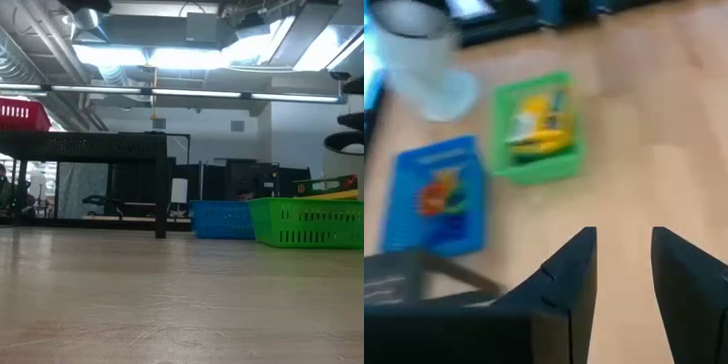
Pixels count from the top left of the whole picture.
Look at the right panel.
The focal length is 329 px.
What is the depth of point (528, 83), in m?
0.467
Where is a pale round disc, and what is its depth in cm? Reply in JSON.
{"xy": [456, 98], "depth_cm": 53.9}
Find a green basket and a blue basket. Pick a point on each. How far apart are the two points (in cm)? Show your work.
Green basket: pixel (535, 166), depth ≈ 39.0 cm
Blue basket: pixel (438, 228), depth ≈ 41.5 cm
Offset in the image plane ≈ 15.0 cm
Depth offset = 41.5 − 39.0 = 2.5 cm
Total distance = √(offset in the image plane² + depth offset²) = √(15.0² + 2.5²) = 15.2 cm
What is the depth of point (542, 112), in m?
0.438
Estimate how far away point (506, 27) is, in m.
0.611
